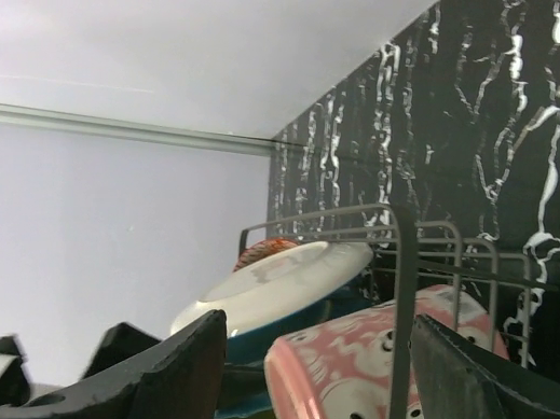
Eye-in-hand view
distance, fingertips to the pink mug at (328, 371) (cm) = 7.4
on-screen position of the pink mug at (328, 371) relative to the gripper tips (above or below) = below
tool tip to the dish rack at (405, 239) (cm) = 5.9
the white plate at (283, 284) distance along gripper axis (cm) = 12.0
